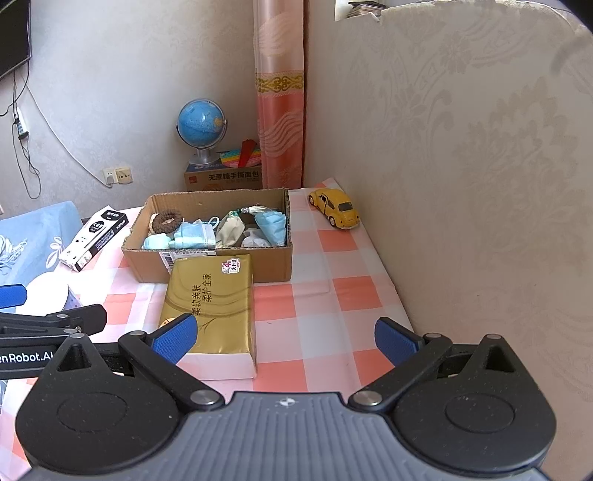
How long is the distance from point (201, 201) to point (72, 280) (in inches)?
10.70

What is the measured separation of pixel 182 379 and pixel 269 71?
0.854 metres

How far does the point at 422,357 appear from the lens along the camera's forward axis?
0.072m

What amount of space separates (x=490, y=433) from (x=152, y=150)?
4.759 ft

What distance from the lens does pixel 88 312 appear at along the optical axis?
13.6 centimetres

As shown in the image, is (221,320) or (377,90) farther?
(377,90)

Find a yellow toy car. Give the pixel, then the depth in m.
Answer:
[335, 207], 0.448 m

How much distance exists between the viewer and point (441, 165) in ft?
0.781

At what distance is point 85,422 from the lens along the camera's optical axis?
0.037m

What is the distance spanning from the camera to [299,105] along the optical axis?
797 mm

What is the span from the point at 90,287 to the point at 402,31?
574mm

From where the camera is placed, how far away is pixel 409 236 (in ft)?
1.048

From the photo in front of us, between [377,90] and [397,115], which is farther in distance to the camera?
[377,90]

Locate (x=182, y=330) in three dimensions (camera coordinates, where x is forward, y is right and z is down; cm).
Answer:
(11.1, -4.6, 3.4)

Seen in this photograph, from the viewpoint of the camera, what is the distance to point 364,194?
0.450 metres

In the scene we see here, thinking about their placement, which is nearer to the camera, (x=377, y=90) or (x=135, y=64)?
(x=377, y=90)

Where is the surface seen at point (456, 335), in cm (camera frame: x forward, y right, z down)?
(23.0, 16.9, 8.2)

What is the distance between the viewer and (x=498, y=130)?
0.151 m
